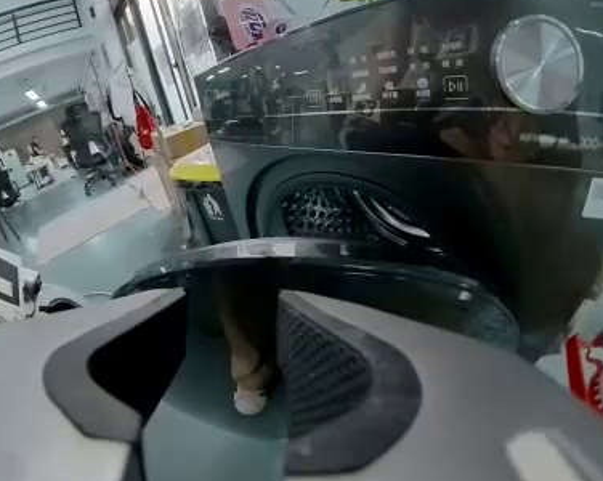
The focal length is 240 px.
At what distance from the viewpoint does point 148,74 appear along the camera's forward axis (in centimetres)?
218.0

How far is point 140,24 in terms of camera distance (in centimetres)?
173.5

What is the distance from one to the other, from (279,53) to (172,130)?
135.4 centimetres

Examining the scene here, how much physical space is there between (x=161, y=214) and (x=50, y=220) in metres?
1.593

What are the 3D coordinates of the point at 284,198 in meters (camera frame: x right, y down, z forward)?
(-0.027, -0.070, 0.405)

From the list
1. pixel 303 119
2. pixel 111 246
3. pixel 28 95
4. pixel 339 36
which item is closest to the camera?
pixel 339 36

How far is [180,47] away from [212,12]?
26.90 inches

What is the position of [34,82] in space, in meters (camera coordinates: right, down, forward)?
(-5.199, -2.840, 2.164)

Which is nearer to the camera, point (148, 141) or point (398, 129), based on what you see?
point (398, 129)

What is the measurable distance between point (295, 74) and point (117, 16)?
4323mm

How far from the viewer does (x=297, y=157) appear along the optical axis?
0.994 ft

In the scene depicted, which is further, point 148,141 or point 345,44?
point 148,141

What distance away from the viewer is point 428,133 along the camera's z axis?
0.629ft

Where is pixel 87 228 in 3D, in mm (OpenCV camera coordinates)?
(-1758, 8, 1541)

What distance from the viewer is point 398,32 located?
15.0 centimetres

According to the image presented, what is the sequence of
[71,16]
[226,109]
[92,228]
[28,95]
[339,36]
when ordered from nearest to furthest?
1. [339,36]
2. [226,109]
3. [92,228]
4. [71,16]
5. [28,95]

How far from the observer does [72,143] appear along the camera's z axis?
1.840 metres

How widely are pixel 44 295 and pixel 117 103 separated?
3335 millimetres

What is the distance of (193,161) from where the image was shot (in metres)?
0.826

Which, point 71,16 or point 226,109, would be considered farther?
point 71,16

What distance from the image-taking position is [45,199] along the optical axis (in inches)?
90.25

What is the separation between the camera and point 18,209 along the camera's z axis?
7.035 ft

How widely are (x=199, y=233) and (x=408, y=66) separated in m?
1.105
